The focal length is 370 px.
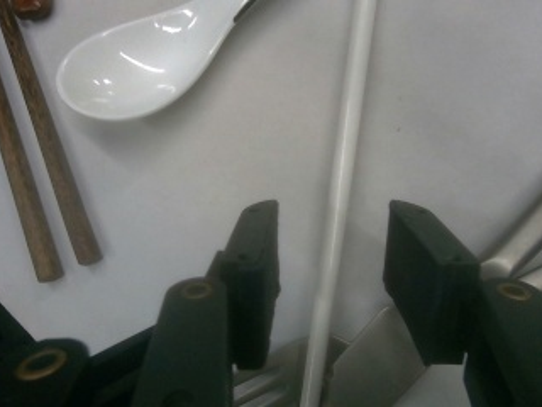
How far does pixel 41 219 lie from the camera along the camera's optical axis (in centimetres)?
15.1

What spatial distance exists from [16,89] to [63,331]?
108 millimetres

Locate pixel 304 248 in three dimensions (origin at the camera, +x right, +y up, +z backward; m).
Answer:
(0.012, -0.016, -0.130)

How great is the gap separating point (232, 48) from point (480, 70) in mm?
96

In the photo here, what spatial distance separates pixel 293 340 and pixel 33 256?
102 mm

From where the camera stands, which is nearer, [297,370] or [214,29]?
[297,370]

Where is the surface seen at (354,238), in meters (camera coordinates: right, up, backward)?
(0.030, -0.012, -0.127)

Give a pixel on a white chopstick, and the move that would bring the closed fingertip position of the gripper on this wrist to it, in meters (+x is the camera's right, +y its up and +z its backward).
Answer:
(339, 195), offset (0.007, 0.009, -0.020)

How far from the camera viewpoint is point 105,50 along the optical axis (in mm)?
143

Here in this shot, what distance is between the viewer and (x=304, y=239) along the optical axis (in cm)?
13.1

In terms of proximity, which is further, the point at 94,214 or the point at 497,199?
the point at 94,214

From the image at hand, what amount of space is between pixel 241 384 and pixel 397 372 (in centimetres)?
5.1

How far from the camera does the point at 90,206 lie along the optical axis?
0.151 m

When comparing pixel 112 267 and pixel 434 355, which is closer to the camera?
pixel 434 355

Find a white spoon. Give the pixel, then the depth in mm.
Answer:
(144, 68), 142 mm

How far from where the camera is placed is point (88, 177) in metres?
0.154

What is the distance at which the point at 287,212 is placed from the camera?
134mm

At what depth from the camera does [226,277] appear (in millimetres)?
73

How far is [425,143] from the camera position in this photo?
0.129 m
